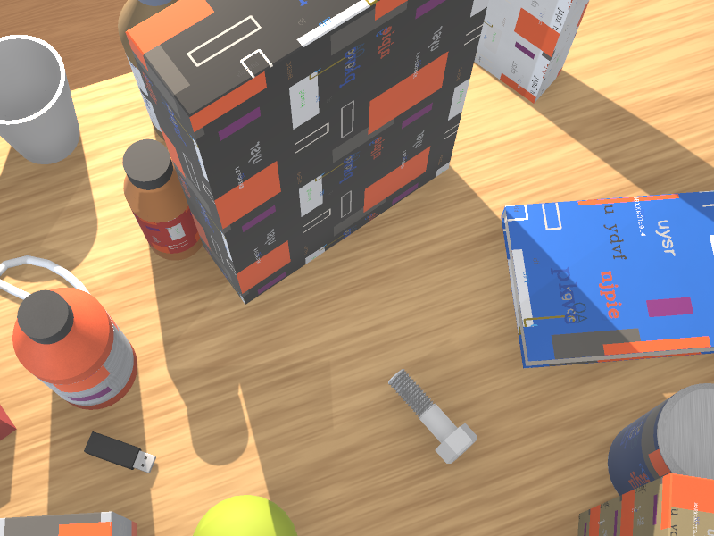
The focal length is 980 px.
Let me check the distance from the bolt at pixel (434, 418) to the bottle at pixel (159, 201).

237 mm

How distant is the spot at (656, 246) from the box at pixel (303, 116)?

323 mm

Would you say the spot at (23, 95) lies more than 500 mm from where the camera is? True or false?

true

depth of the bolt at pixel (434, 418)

676 mm

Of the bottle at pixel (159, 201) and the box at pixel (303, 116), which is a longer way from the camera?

the bottle

